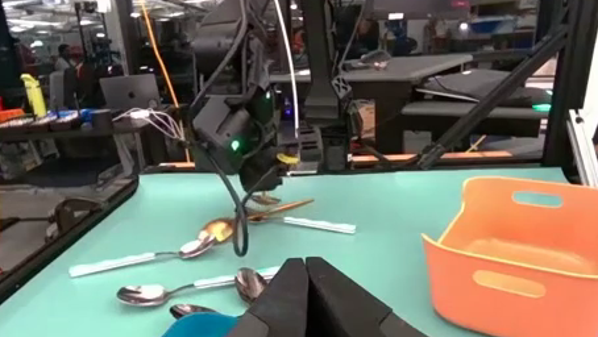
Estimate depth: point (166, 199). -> About 718 mm
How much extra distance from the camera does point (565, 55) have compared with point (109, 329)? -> About 315 mm
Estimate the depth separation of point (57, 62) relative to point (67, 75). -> About 884 mm
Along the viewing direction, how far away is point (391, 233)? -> About 557 mm
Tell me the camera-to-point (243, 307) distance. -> About 409 mm
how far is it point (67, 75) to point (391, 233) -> About 2859 mm
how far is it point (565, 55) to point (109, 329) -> About 736 mm
